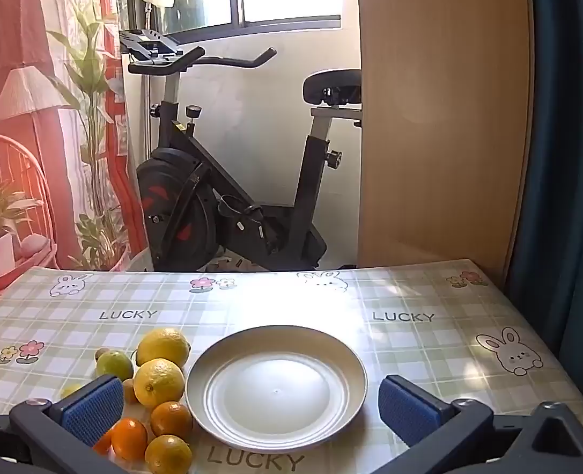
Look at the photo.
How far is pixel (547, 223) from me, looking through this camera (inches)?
Estimated at 20.2 inches.
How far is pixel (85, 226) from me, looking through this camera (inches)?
Estimated at 42.0 inches.
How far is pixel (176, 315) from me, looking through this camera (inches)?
Estimated at 22.1 inches.
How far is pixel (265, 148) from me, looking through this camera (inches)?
Estimated at 64.5 inches.
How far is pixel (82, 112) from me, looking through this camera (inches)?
Estimated at 39.6 inches.
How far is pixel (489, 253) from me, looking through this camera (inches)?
Estimated at 27.9 inches.
